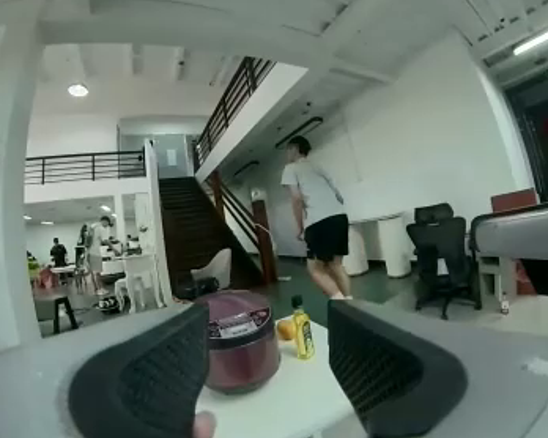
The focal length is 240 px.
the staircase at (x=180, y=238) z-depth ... 4.33 m.
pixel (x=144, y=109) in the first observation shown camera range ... 5.84 m.
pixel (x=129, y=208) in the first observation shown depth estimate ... 5.99 m.
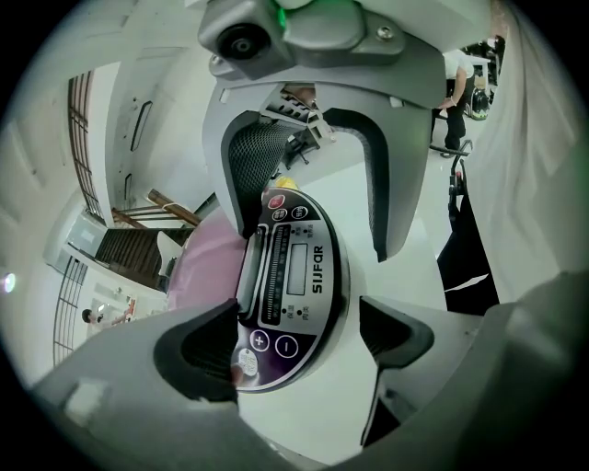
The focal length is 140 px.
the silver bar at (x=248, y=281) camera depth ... 0.11 m.
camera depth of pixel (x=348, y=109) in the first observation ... 3.28 m.
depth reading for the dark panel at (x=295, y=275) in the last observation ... 0.10 m.
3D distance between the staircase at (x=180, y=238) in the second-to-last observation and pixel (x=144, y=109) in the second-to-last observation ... 4.31 m.
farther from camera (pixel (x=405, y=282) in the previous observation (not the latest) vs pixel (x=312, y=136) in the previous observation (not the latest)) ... Pixel (x=312, y=136) in the previous observation (not the latest).
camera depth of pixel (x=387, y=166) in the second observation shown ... 0.07 m.
